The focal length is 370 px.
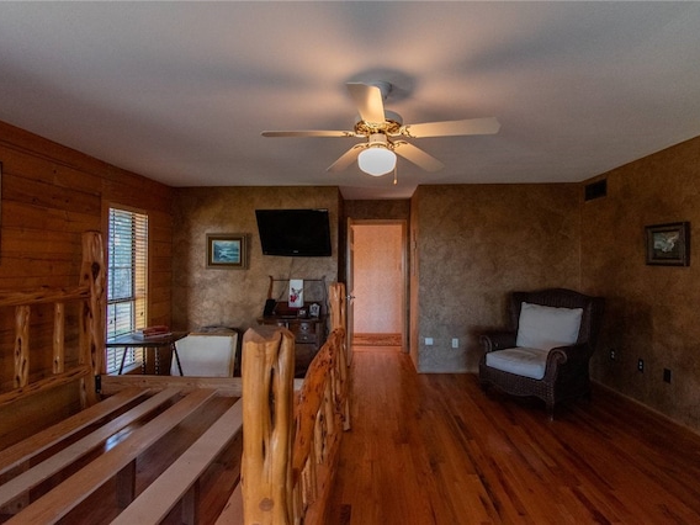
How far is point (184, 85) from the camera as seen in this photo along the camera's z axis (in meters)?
2.07

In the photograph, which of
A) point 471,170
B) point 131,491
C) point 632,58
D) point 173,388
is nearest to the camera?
point 632,58

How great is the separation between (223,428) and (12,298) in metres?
1.40

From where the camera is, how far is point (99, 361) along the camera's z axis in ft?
8.72

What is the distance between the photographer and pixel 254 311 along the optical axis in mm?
4769

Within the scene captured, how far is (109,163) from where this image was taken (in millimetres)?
3698

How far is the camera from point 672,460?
2555 mm

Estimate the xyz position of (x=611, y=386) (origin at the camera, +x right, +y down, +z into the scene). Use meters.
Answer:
(2.85, 1.34, 3.96)

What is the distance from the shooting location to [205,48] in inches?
67.0

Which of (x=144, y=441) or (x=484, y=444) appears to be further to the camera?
(x=484, y=444)

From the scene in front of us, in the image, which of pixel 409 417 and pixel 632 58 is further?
pixel 409 417

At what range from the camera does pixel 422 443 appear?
112 inches

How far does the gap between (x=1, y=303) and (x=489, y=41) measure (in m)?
2.81

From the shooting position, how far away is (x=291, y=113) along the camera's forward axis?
2.44m

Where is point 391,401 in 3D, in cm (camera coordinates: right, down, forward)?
(42, 140, 373)

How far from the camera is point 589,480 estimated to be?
2.34m

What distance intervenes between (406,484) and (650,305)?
2888 millimetres

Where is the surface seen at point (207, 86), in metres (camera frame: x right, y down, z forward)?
(-0.79, -0.98, 2.08)

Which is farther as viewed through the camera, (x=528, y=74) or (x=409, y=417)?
(x=409, y=417)

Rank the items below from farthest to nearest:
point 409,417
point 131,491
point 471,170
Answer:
point 471,170 → point 409,417 → point 131,491

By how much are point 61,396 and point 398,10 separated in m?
3.54

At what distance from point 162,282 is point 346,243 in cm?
241

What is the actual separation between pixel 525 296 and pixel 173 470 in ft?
12.5
